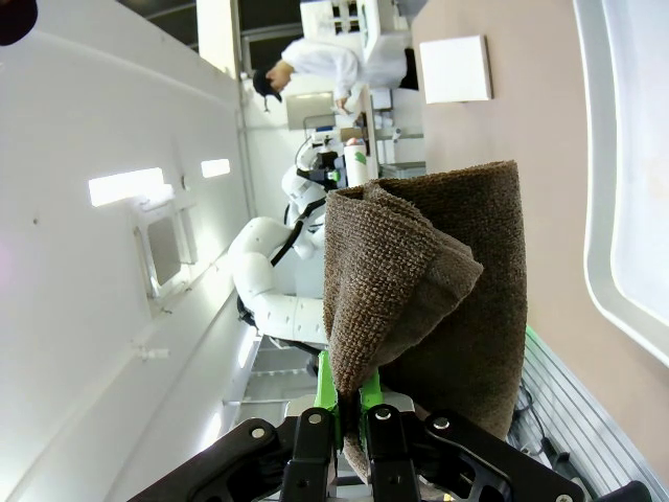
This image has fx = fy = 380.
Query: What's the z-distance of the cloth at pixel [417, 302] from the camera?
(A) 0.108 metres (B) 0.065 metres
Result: A
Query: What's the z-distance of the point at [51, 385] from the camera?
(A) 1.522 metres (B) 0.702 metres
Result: A
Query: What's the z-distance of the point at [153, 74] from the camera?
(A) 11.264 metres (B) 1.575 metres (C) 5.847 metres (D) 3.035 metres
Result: D
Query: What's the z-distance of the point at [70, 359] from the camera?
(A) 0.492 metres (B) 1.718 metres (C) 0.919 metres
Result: B
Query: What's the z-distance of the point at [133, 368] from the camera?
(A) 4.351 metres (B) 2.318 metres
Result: B
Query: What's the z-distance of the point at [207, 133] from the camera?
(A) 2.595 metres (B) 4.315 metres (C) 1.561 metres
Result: B
